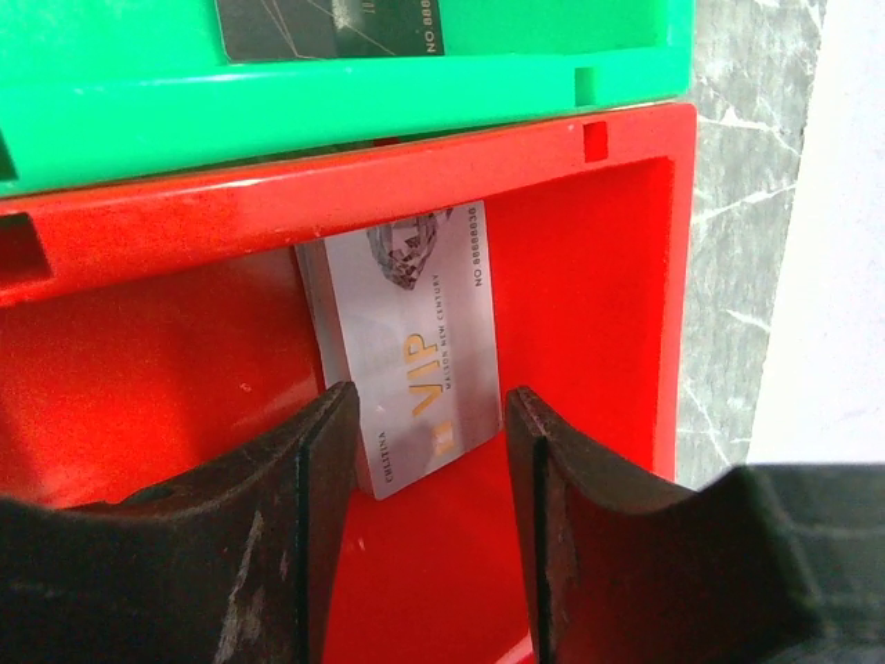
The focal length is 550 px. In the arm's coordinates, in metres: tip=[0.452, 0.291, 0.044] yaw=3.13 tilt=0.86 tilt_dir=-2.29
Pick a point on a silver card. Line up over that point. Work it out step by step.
Silver card: at (416, 345)
Spot straight below the gripper: (405, 371)
Error right in the image: about 0.004 m
Error up in the image: about 0.008 m
Image right, in the arm's axes = (cos(yaw), sin(yaw)) = (cos(3.13), sin(3.13)) = (-1.000, 0.012)
Image up, in the arm's axes = (-sin(yaw), cos(yaw)) = (-0.012, -1.000)
Move = error right * image right + error up * image up = 0.004 * (-1.000, 0.012) + 0.008 * (-0.012, -1.000) = (-0.004, -0.008) m
Target = tip + move = (0.452, 0.291) + (-0.004, -0.008) = (0.448, 0.283) m
Distance to move = sqrt((-0.004)^2 + (-0.008)^2) = 0.009 m
Lined up before the move (within 0.02 m)? 0.009 < 0.02, so yes
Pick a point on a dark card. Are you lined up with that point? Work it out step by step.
Dark card: at (332, 25)
Spot straight below the gripper: (405, 371)
Error right in the image: about -0.015 m
Error up in the image: about 0.094 m
Image right, in the arm's axes = (cos(yaw), sin(yaw)) = (cos(3.13), sin(3.13)) = (-1.000, 0.012)
Image up, in the arm's axes = (-sin(yaw), cos(yaw)) = (-0.012, -1.000)
Move = error right * image right + error up * image up = -0.015 * (-1.000, 0.012) + 0.094 * (-0.012, -1.000) = (0.014, -0.094) m
Target = tip + move = (0.452, 0.291) + (0.014, -0.094) = (0.466, 0.197) m
Distance to move = sqrt(0.014^2 + (-0.094)^2) = 0.095 m
Lined up (within 0.02 m)? 0.095 >= 0.02, so no
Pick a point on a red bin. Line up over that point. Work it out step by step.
Red bin: at (593, 277)
Spot straight below the gripper: (405, 371)
Error right in the image: about 0.031 m
Error up in the image: about 0.031 m
Image right, in the arm's axes = (cos(yaw), sin(yaw)) = (cos(3.13), sin(3.13)) = (-1.000, 0.012)
Image up, in the arm's axes = (-sin(yaw), cos(yaw)) = (-0.012, -1.000)
Move = error right * image right + error up * image up = 0.031 * (-1.000, 0.012) + 0.031 * (-0.012, -1.000) = (-0.031, -0.031) m
Target = tip + move = (0.452, 0.291) + (-0.031, -0.031) = (0.421, 0.260) m
Distance to move = sqrt((-0.031)^2 + (-0.031)^2) = 0.044 m
Lined up before the move (within 0.02 m)? 0.044 >= 0.02, so no
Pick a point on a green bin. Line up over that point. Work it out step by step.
Green bin: at (345, 111)
Spot straight below the gripper: (405, 371)
Error right in the image: about -0.049 m
Error up in the image: about 0.064 m
Image right, in the arm's axes = (cos(yaw), sin(yaw)) = (cos(3.13), sin(3.13)) = (-1.000, 0.012)
Image up, in the arm's axes = (-sin(yaw), cos(yaw)) = (-0.012, -1.000)
Move = error right * image right + error up * image up = -0.049 * (-1.000, 0.012) + 0.064 * (-0.012, -1.000) = (0.048, -0.065) m
Target = tip + move = (0.452, 0.291) + (0.048, -0.065) = (0.500, 0.226) m
Distance to move = sqrt(0.048^2 + (-0.065)^2) = 0.081 m
Lined up before the move (within 0.02 m)? 0.081 >= 0.02, so no
